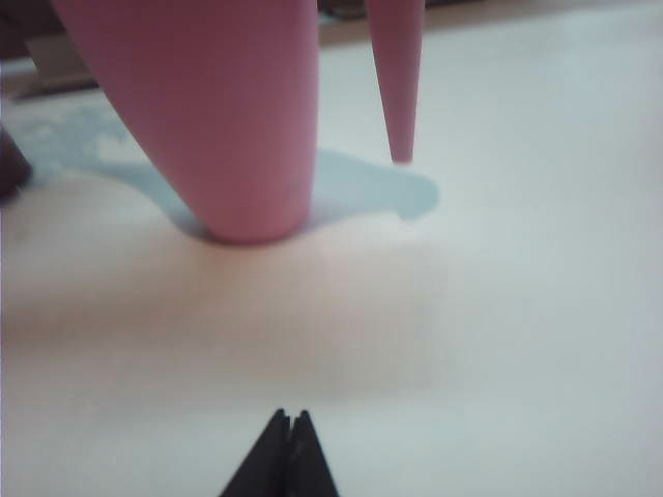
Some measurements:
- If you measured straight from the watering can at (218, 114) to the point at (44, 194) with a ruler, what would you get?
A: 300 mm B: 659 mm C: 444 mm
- A
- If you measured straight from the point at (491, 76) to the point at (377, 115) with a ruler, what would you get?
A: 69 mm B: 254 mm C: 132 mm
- C
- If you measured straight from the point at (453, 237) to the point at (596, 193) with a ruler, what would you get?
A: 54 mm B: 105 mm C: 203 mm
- B
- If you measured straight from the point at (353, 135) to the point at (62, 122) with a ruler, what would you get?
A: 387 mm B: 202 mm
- A
